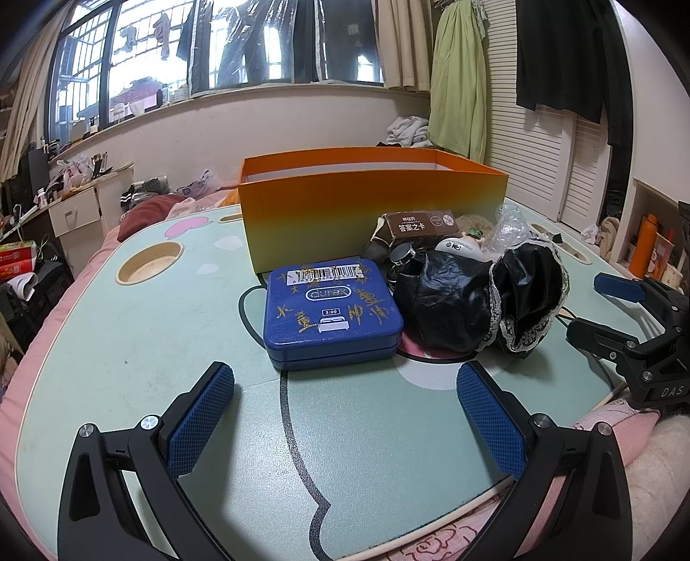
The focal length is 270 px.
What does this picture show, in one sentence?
It shows a gripper's view of a pale green table with a blue case, an open box and a few small items on it, in a cluttered room.
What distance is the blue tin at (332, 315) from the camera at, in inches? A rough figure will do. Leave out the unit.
5
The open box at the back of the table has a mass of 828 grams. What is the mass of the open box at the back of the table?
The open box has a mass of 828 grams.
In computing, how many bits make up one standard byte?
Eight bits
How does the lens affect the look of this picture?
The wide-angle lens bends the scene, giving it a curved, fisheye look.
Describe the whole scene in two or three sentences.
A pale green table stands in a cluttered room, holding an open orange-to-green box, a blue case with a barcode sticker, and a shiny black item with lacy trim. Black gripper jaws with blue textured pads reach in from the bottom, and another gripper is visible at the right. Behind the table are a wide window, curtains, hanging clothes and white louvred doors.
